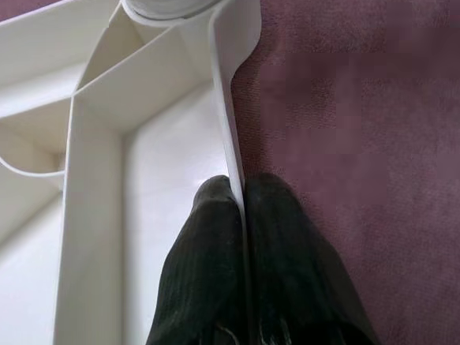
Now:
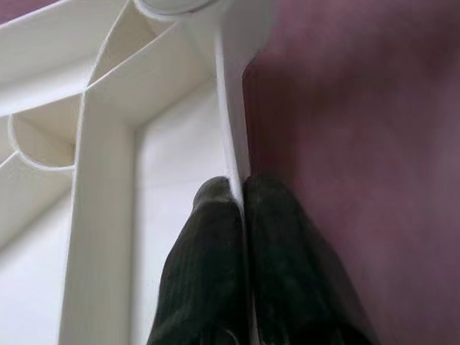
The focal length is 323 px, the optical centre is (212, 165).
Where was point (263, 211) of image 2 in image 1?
on the gripper
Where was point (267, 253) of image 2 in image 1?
on the gripper
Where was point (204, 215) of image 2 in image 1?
on the gripper
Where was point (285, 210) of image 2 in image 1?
on the gripper
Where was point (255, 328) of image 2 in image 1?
on the gripper
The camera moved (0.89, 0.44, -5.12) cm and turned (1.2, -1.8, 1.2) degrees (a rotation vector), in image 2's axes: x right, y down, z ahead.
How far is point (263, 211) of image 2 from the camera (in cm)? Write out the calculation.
Same point in image 1: it moves with the camera, so can't triangulate
Depth by eye ≈ 7.0 cm
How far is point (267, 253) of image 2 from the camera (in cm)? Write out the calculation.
Same point in image 1: it moves with the camera, so can't triangulate
Depth by eye ≈ 6.1 cm
